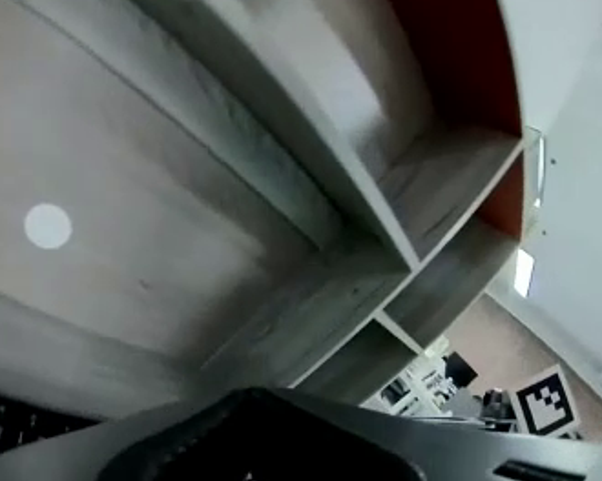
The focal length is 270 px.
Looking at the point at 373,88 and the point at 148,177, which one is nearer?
the point at 148,177

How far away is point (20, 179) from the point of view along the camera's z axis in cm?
17.2

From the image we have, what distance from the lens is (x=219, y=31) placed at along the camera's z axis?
0.407 ft

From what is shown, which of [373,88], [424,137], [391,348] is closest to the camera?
[373,88]

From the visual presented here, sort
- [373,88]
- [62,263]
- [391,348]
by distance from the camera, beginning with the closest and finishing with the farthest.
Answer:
1. [62,263]
2. [373,88]
3. [391,348]

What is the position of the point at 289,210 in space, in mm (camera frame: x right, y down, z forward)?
(-14, -36, 330)

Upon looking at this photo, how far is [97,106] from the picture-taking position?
18.7 centimetres

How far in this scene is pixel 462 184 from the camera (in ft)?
1.03

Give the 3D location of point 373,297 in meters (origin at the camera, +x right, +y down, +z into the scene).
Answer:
(0.083, 0.064, 0.313)

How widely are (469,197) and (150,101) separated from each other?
34.2 centimetres

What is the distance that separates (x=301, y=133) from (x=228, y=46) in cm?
7.7

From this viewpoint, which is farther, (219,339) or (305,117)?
(219,339)

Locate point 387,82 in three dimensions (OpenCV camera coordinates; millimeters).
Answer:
(110, -191, 318)

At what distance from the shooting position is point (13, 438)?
116mm

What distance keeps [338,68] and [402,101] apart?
0.11 m

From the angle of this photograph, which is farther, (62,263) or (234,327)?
(234,327)

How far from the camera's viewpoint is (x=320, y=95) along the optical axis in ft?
0.94

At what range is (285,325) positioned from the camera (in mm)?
363

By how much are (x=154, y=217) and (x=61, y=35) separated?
0.19 meters

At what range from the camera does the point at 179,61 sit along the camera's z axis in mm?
195

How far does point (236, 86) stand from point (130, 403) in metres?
0.35

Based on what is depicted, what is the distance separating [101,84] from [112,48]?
3.4cm

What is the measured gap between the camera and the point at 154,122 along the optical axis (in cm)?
22.0
